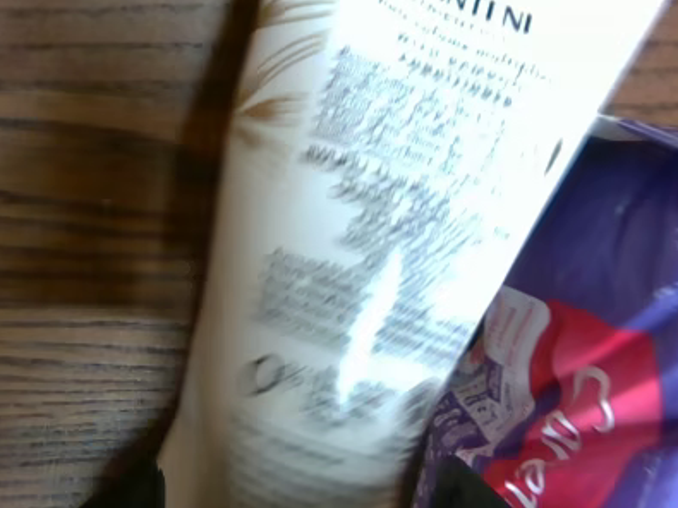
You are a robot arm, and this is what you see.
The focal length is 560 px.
Horizontally in the image, the tube is, relative to the purple pack, to the left.
the on-screen vertical direction for getting the purple pack to the tube is up
